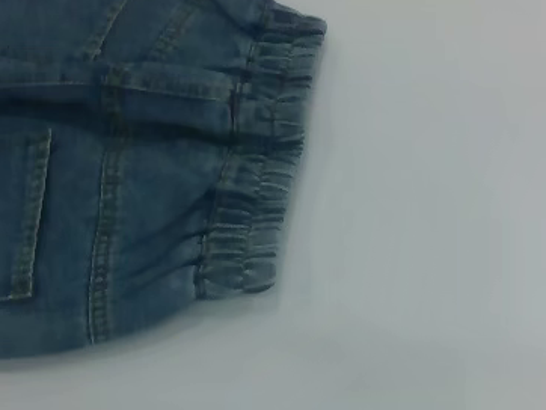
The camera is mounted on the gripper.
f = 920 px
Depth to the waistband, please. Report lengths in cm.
49.9 centimetres
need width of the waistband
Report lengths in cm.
3.6 centimetres
